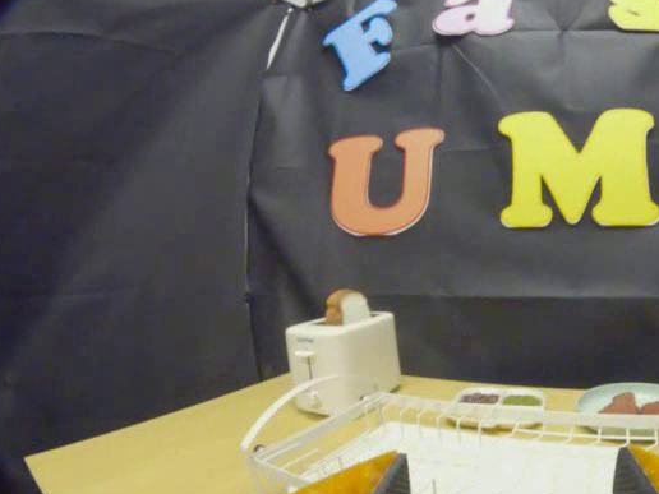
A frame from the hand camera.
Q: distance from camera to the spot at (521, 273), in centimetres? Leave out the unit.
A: 80.6
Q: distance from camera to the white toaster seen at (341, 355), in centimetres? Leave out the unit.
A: 61.7
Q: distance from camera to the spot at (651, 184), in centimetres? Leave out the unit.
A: 66.0
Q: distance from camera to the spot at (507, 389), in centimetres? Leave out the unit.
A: 64.7
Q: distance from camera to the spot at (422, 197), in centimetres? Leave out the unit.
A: 95.4
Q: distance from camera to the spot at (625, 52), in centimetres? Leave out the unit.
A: 71.1
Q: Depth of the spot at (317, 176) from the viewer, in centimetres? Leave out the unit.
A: 111.6
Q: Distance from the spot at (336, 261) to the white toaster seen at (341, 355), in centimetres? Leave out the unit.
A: 47.6
